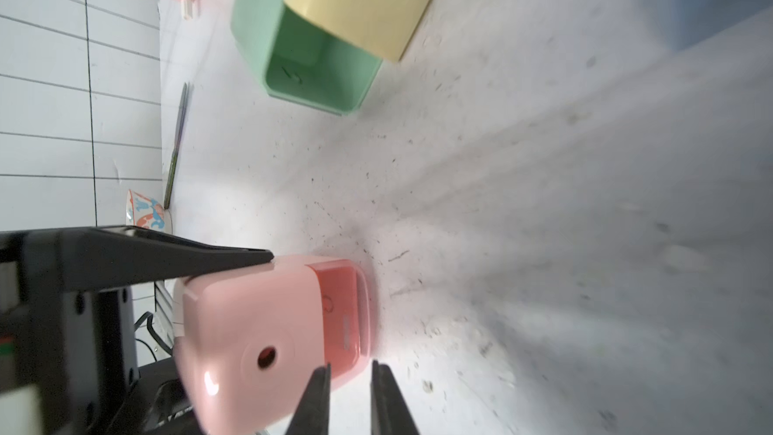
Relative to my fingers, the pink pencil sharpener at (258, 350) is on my left.
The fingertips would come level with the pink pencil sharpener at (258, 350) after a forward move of 17 millimetres.
